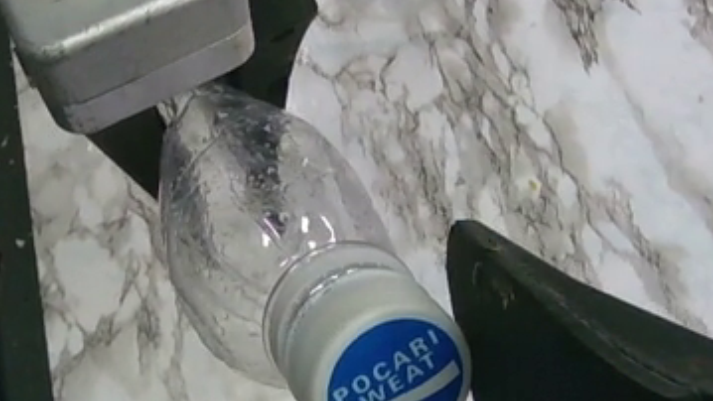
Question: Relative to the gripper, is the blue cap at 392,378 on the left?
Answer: no

